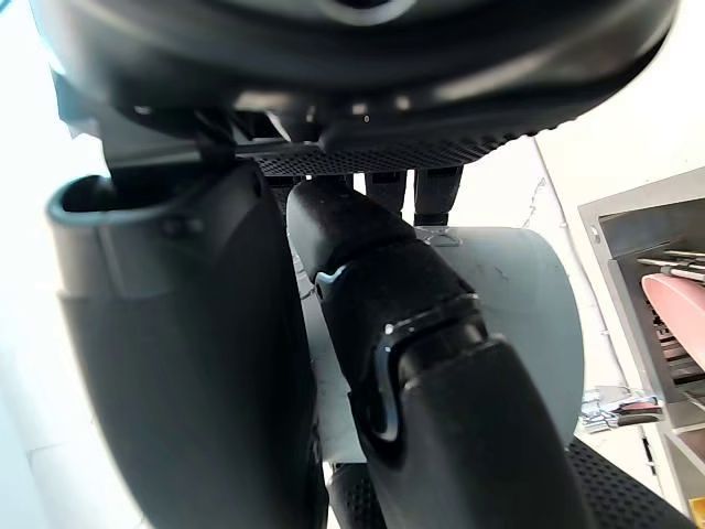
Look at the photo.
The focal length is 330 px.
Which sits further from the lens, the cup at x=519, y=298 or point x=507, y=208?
point x=507, y=208
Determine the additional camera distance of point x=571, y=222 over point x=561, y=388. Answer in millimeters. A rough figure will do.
481
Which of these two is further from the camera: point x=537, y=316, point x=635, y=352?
point x=635, y=352
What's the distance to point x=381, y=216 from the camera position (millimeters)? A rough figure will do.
67
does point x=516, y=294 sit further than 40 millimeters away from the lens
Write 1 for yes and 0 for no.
1
